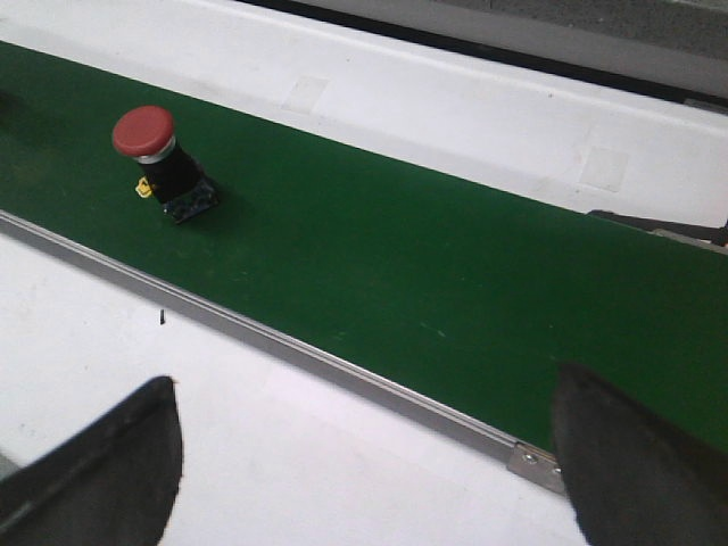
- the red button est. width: 1.4 in.
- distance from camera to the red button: 13.0 in.
